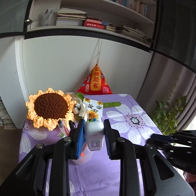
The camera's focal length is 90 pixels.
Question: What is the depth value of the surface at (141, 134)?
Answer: 0.341 meters

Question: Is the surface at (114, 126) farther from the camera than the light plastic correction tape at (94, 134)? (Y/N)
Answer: Y

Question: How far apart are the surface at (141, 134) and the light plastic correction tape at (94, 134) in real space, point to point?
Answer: 0.320 meters

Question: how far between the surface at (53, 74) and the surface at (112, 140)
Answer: 0.602 meters

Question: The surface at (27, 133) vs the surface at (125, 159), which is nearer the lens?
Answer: the surface at (125, 159)

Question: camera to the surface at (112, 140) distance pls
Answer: 0.077 meters

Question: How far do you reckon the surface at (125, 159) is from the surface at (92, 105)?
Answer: 0.343 meters

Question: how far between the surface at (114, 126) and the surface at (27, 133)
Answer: 0.339 meters

